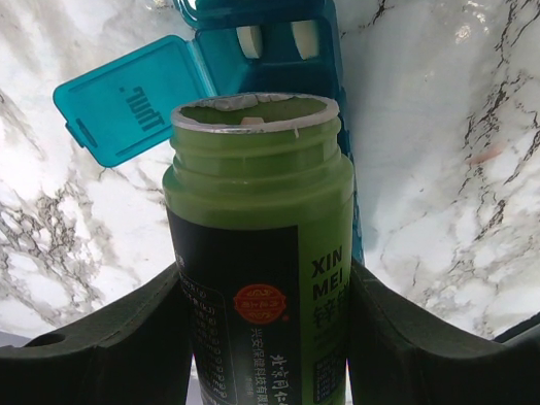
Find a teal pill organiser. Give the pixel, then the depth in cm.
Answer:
[127,100], 11.5 cm

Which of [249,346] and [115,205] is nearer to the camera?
[249,346]

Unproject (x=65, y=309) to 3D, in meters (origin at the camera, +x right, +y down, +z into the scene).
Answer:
(-0.202, 0.106, 0.406)

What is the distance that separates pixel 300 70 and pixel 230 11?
0.034 meters

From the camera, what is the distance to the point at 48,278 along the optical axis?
34.8cm

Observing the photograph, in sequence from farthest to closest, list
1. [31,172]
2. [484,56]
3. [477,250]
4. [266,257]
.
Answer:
1. [31,172]
2. [477,250]
3. [484,56]
4. [266,257]

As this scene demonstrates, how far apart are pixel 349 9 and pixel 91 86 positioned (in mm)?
76

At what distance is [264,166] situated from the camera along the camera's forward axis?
0.278 ft

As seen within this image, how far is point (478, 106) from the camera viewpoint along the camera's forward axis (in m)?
0.133

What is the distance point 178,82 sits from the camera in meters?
0.119

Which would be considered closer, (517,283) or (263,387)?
(263,387)

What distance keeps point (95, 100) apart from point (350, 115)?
0.086 meters

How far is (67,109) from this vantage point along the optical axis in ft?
0.357

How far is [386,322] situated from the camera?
0.260ft

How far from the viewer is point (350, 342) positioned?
95 millimetres

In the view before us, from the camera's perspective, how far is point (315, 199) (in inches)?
3.47

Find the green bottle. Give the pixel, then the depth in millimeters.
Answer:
(261,265), 91 millimeters

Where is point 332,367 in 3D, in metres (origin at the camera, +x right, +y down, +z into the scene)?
(0.018, 0.047, 0.114)

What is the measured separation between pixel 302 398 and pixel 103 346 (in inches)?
2.64

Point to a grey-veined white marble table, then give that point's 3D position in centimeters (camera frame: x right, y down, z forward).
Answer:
(493, 90), at (7.3, -3.7, 12.7)
